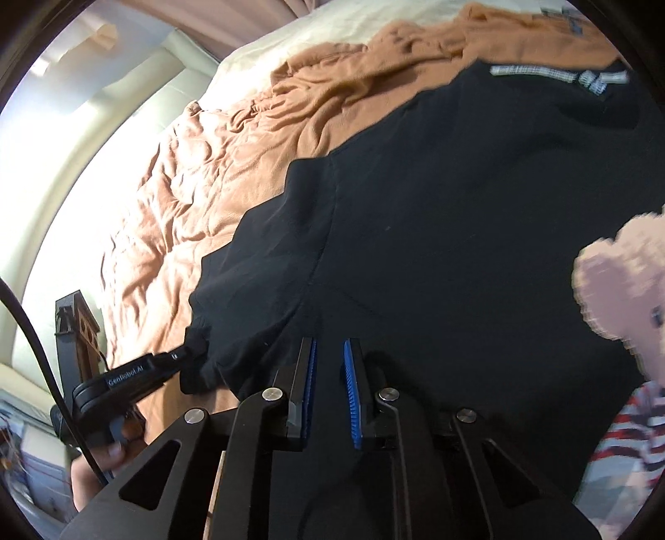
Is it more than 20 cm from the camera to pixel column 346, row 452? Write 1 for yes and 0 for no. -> 0
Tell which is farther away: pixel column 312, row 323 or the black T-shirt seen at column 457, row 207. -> Pixel column 312, row 323 is the farther one.
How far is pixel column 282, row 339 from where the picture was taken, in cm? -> I'd say 18.3 cm.
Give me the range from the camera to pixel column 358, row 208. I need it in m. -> Close to 0.187 m.
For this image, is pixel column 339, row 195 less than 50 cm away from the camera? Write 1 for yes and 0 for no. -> 1
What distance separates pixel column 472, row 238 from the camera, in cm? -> I'd say 12.4 cm.
